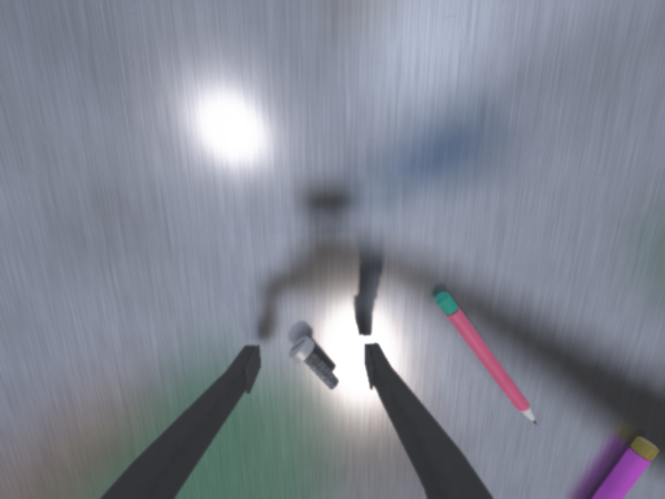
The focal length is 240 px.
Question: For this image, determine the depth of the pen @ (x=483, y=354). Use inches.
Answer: Somewhere near 5.7 inches.

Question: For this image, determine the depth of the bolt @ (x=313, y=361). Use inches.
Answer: Somewhere near 5.5 inches.

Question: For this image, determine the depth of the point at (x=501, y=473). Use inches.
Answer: Somewhere near 6.8 inches.

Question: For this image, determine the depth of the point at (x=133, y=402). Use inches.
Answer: Somewhere near 6.1 inches.

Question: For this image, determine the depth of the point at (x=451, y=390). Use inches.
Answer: Somewhere near 6.2 inches.

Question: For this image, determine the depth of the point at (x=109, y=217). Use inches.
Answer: Somewhere near 5.2 inches.

